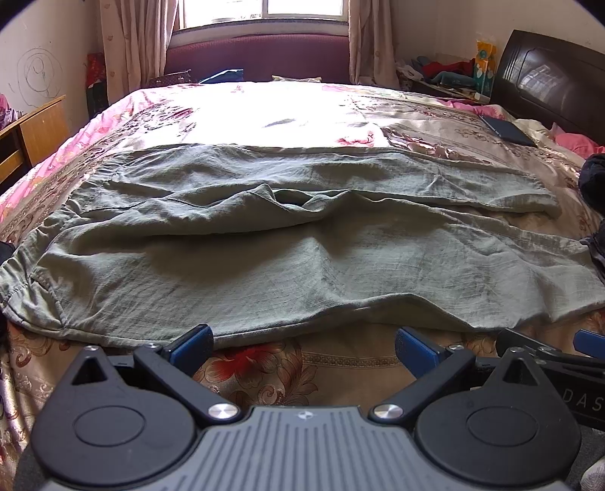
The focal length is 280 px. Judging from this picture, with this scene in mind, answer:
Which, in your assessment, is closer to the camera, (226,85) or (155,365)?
(155,365)

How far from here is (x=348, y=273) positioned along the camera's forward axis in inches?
9.55

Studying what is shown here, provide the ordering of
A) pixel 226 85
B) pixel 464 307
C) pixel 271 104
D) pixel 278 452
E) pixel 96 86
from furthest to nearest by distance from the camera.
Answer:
pixel 96 86 > pixel 226 85 > pixel 271 104 > pixel 464 307 > pixel 278 452

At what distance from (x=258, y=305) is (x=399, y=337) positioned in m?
0.109

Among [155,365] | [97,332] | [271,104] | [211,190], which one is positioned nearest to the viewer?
[155,365]

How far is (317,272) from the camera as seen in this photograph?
208 mm

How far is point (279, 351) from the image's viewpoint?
0.575ft

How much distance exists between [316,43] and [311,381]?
218.1 cm

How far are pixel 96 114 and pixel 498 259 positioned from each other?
253.3 centimetres

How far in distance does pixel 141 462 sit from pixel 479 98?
1864mm

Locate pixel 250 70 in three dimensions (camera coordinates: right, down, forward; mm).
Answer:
(-386, -1380, 1654)

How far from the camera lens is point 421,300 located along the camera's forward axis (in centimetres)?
19.2

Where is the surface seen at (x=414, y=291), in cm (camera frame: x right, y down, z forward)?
(9.2, 2.4, 22.3)

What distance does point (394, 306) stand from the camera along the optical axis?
7.43 inches

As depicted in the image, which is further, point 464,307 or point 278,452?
point 464,307

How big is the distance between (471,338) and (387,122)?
1.847ft

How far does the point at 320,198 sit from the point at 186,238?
0.137 m

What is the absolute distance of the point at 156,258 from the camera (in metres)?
0.227

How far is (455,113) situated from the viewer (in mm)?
770

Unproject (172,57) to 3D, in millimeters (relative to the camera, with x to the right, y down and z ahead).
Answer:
(-985, -1527, 1514)

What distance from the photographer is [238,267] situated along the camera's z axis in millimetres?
239

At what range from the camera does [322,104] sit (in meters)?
0.686

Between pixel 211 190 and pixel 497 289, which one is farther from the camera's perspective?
pixel 211 190
